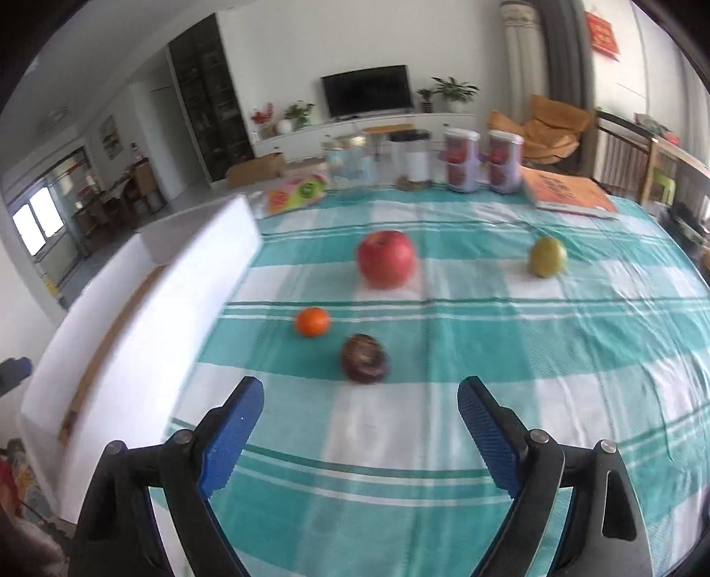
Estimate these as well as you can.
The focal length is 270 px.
the dark round fruit real width = 3.8 centimetres
Distance (the checked tablecloth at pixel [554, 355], the dark round fruit at pixel [364, 358]) = 18.0 centimetres
distance camera to the checked tablecloth = 20.6 centimetres
